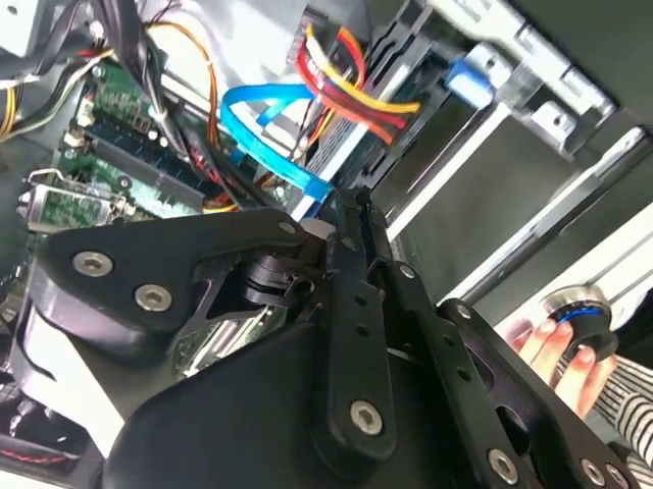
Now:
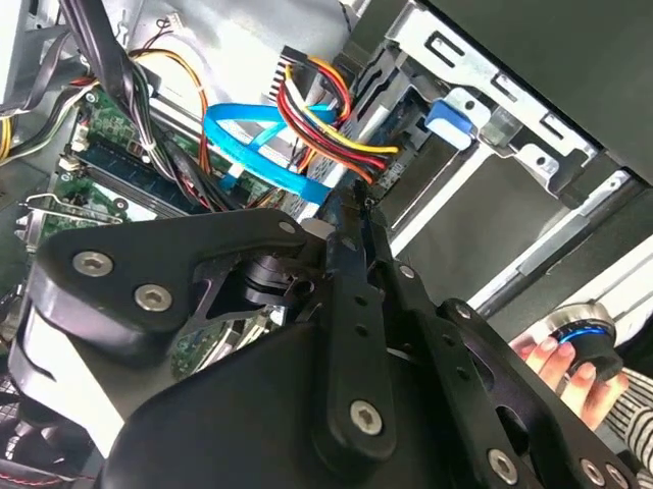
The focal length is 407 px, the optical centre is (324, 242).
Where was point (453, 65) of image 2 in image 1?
[478, 18]
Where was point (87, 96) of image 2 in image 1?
[93, 69]
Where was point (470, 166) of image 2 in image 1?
[488, 127]
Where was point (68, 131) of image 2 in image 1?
[73, 107]
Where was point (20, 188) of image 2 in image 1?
[22, 166]
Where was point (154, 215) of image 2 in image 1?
[158, 194]
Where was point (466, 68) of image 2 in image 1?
[491, 21]
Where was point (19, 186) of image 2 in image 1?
[21, 164]
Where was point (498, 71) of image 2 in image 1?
[523, 25]
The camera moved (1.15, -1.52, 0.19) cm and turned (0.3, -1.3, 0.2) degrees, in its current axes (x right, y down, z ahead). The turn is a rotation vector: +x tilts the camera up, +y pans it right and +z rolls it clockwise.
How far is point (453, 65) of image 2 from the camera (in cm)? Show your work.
Same point in image 1: (478, 18)
Lens distortion: small
With the camera's turn undone = (478, 18) rotated by (-0.3, 1.3, -0.2) degrees = (487, 18)
Disparity in y = 18 - 65 = -47 px
Pixels from centre = 18 - 242 = -224 px
Depth = (focal length · move down - pixels from centre · move ahead) / disparity = (407 · (-1.52) - (-224) · 0.19) / (-47) = (-618.64 - (-42.56)) / (-47) = -576.08 / (-47) = 12.3 cm
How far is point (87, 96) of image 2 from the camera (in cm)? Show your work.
Same point in image 1: (93, 69)
Lens distortion: small
With the camera's turn undone = (93, 69) rotated by (-0.3, 1.3, -0.2) degrees = (105, 74)
Disparity in y = 74 - 96 = -22 px
Pixels from centre = 74 - 242 = -168 px
Depth = (focal length · move down - pixels from centre · move ahead) / disparity = (407 · (-1.52) - (-168) · 0.19) / (-22) = (-618.64 - (-31.92)) / (-22) = -586.72 / (-22) = 26.7 cm
